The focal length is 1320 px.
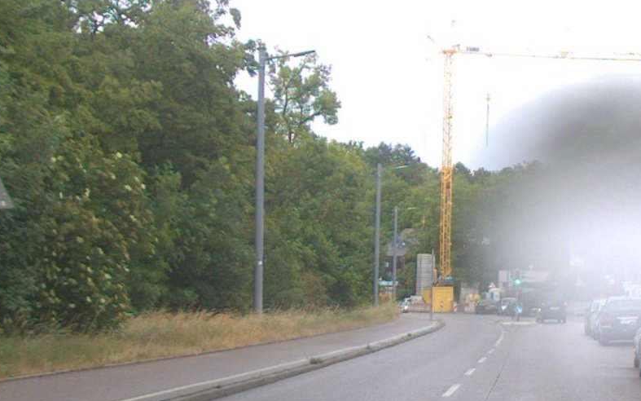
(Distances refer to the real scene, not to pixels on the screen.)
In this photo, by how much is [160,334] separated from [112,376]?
11.2 metres

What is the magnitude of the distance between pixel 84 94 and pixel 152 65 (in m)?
6.58

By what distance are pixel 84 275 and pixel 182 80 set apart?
15.5 metres

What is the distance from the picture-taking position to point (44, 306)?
27934 mm

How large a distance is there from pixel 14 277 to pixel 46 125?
418 cm

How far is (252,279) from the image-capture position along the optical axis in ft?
140

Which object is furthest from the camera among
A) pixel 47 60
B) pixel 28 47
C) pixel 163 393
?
pixel 47 60

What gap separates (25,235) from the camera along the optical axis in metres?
26.4

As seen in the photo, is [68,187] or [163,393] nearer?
[163,393]

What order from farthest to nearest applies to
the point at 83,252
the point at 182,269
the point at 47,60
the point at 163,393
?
the point at 182,269 > the point at 47,60 > the point at 83,252 > the point at 163,393

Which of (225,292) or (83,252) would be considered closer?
(83,252)

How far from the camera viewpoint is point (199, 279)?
42811 millimetres

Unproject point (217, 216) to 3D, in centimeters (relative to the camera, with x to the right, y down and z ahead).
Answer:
(-320, 50, 4258)

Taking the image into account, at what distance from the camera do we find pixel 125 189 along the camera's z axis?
29.9m

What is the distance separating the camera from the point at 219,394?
20408mm

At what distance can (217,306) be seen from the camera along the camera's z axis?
1678 inches

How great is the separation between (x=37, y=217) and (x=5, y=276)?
2.25 m

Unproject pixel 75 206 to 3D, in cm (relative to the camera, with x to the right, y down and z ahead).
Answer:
(-510, 15, 2863)

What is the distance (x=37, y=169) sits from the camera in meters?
26.5

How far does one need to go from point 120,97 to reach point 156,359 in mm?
10733

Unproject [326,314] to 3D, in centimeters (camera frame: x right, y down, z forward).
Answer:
(23, 445, 5426)

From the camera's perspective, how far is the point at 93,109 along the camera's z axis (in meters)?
37.4

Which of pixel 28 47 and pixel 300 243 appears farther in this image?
pixel 300 243
